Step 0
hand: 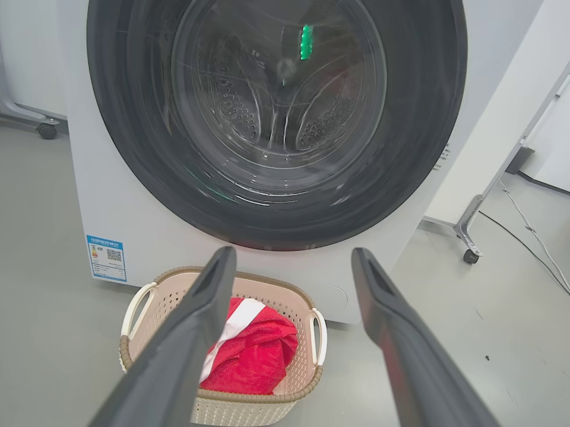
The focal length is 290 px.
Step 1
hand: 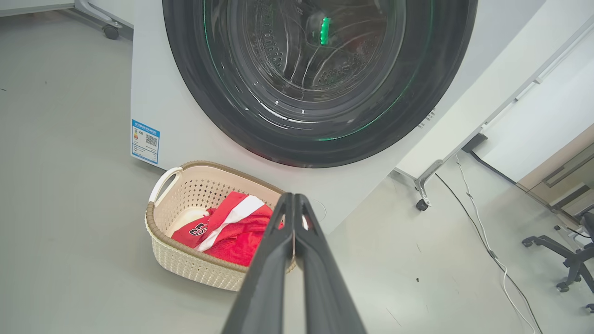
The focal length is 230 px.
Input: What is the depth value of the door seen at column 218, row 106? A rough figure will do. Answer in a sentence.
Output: The estimated depth of the door seen at column 218, row 106 from the camera is 440 millimeters.
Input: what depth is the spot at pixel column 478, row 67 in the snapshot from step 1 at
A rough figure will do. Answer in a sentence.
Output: The spot at pixel column 478, row 67 in the snapshot from step 1 has a depth from the camera of 375 millimeters.
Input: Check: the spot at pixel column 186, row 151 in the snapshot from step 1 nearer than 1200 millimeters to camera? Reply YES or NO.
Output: YES
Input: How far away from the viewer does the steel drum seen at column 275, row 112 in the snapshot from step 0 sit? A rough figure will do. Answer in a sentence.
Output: The camera is separated from the steel drum seen at column 275, row 112 in the snapshot from step 0 by 458 millimeters.
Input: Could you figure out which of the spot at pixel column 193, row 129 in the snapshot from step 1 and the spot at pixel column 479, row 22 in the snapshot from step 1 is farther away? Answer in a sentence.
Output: Out of the spot at pixel column 193, row 129 in the snapshot from step 1 and the spot at pixel column 479, row 22 in the snapshot from step 1, the one further from the camera is the spot at pixel column 193, row 129 in the snapshot from step 1.
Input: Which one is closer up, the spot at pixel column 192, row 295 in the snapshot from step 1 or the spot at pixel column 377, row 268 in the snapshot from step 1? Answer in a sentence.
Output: Of the spot at pixel column 377, row 268 in the snapshot from step 1 and the spot at pixel column 192, row 295 in the snapshot from step 1, the one nearer the lens is the spot at pixel column 192, row 295 in the snapshot from step 1.
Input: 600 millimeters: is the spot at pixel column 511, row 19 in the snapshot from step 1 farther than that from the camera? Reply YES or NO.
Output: NO
